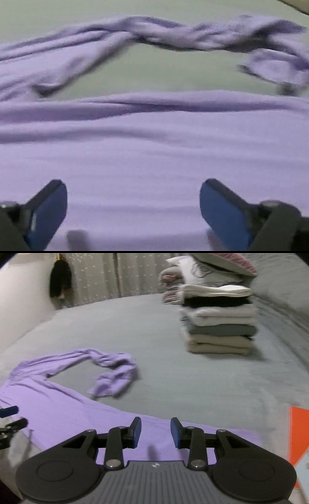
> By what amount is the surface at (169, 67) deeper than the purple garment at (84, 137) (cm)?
8.6
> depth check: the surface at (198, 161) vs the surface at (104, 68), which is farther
surface at (104, 68)
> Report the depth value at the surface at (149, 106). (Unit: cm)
26.7
